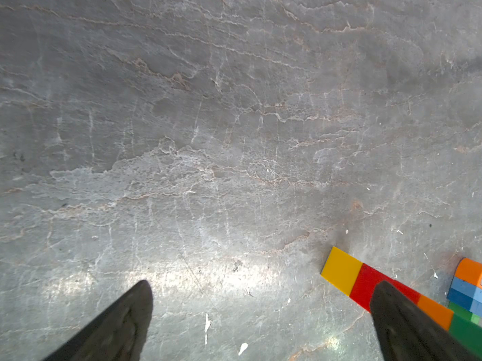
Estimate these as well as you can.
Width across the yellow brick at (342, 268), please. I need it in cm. Roughly 3.3 cm.
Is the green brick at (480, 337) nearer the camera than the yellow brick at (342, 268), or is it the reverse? The green brick.
